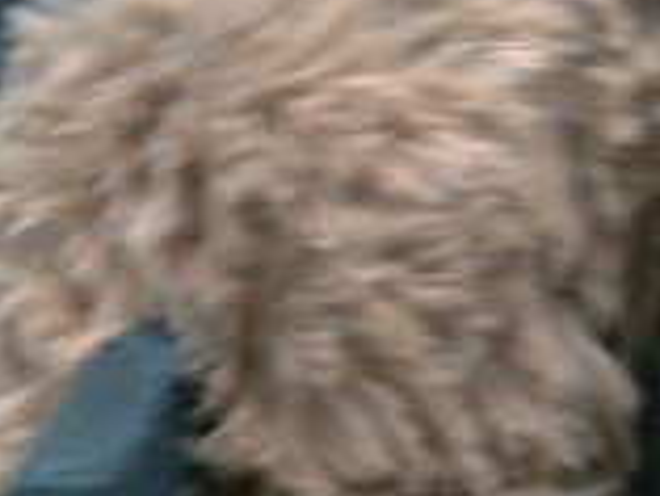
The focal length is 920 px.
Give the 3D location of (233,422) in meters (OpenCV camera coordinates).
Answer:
(-0.009, 0.016, 0.083)

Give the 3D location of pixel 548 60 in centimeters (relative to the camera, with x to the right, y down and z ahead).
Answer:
(1.9, -1.6, 8.2)

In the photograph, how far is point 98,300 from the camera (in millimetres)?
94

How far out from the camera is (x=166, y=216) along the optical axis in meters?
0.088

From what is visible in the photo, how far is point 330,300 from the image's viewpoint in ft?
0.267

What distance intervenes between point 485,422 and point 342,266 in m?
0.019

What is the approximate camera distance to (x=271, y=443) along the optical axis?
0.083 meters

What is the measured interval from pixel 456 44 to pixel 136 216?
3.5cm

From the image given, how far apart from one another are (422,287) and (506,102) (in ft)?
0.059

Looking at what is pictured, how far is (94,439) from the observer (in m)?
0.074

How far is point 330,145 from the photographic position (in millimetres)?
84

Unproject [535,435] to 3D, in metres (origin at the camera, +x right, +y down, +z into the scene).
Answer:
(0.019, 0.017, 0.083)

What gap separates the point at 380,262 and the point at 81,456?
0.098 feet

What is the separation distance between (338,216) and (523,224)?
0.054 feet

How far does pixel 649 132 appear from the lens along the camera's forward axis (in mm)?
83

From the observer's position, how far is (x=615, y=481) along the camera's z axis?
0.282ft

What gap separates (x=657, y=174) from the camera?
0.084m

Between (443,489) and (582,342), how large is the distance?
0.062 ft
